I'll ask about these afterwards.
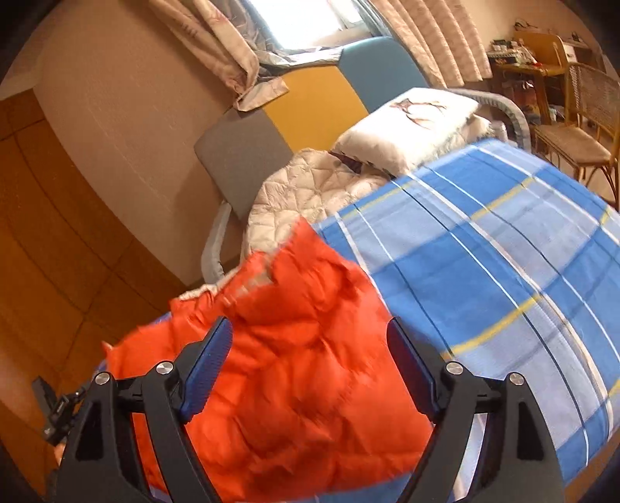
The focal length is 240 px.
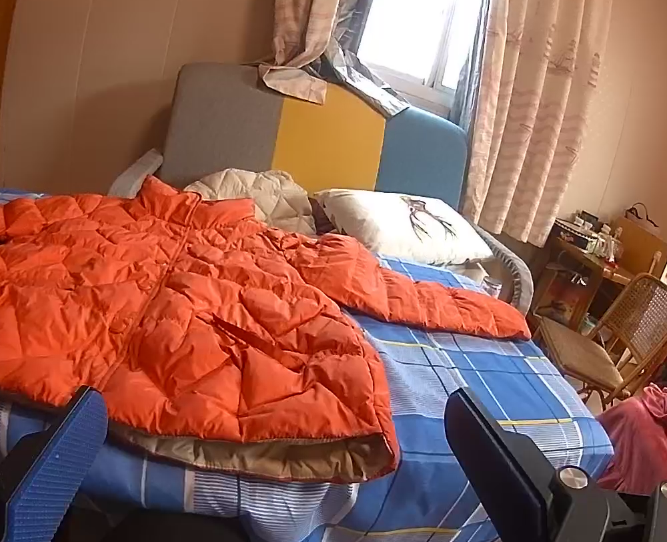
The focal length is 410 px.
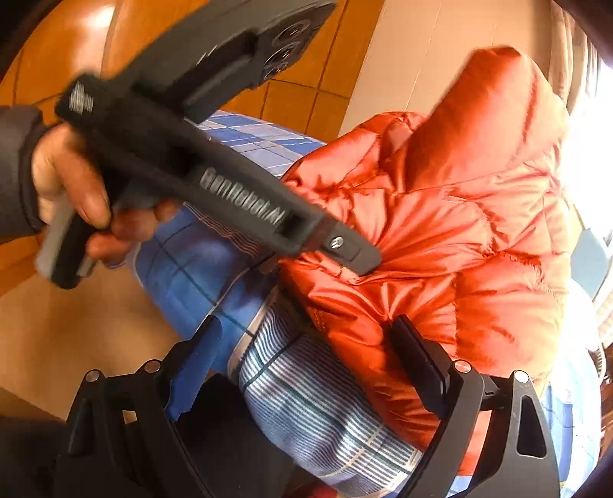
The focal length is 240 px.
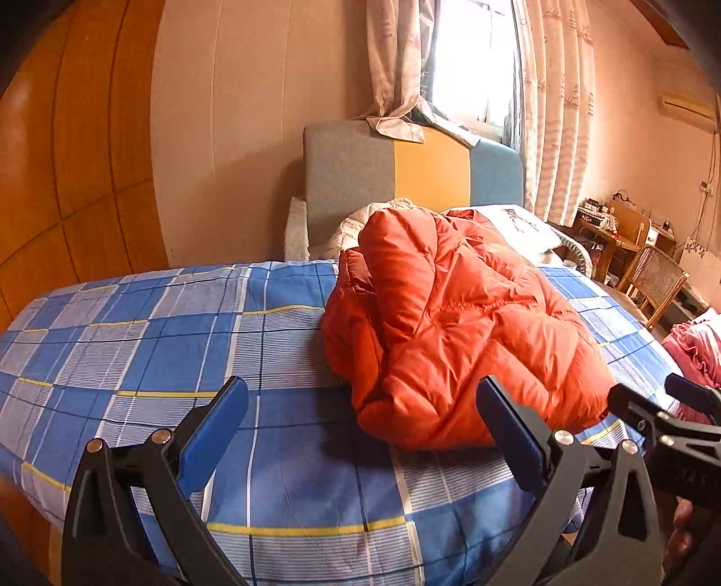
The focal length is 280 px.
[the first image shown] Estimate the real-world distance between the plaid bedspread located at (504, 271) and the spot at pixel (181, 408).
12.2 inches.
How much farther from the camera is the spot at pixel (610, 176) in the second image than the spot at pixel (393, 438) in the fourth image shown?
69.2 inches.
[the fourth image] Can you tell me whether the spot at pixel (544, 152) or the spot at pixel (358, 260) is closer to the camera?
The spot at pixel (358, 260).
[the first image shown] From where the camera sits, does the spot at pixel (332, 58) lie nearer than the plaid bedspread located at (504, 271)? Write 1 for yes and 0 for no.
0
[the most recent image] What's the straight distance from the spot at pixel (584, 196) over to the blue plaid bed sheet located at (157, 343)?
99.0 inches.
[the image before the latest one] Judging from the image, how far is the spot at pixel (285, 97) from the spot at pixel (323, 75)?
11.4 inches.
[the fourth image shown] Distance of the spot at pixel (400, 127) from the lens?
42.5 inches.
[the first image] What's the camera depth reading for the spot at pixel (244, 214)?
42.5 inches.
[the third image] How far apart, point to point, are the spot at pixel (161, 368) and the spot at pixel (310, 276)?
3.1 inches.
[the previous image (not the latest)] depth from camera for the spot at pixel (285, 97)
40.1 inches.
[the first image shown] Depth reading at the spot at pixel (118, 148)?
41.3 inches.
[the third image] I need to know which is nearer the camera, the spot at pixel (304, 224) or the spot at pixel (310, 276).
The spot at pixel (304, 224).
